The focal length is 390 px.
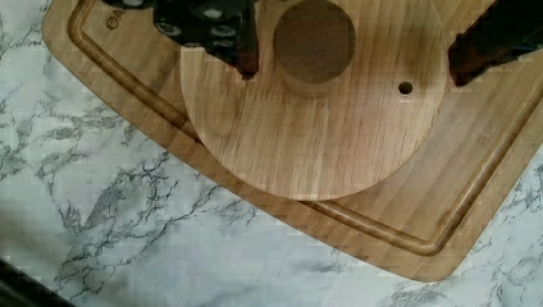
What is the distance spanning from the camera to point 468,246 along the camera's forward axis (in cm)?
23.8

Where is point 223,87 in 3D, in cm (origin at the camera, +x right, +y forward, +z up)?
(-2.8, 20.1, 3.1)

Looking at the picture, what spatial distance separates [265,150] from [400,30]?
8.6 centimetres

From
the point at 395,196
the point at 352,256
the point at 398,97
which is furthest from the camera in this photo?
the point at 352,256

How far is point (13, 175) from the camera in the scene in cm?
27.2

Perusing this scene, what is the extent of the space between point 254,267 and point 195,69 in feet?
0.45

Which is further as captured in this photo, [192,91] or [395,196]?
[395,196]

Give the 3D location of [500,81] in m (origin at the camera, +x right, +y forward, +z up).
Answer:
(0.129, 0.231, 0.040)

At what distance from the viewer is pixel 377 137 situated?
0.627 ft

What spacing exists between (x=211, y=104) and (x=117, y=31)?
0.291ft

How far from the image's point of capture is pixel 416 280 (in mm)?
242

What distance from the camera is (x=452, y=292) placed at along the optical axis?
0.852 feet

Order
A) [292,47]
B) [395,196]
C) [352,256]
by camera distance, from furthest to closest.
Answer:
[352,256]
[395,196]
[292,47]

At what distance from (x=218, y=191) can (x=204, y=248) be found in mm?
40

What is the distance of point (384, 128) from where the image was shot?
190mm

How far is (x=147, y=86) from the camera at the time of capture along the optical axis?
0.24m

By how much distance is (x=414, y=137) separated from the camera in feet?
0.62

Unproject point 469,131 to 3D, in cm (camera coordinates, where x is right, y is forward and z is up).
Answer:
(11.3, 23.3, 1.1)

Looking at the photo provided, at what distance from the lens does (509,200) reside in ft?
0.83

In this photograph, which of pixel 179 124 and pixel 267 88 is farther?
pixel 179 124

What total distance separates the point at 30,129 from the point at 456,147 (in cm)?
27.6

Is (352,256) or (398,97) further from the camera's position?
(352,256)

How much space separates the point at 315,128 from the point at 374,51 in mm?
46
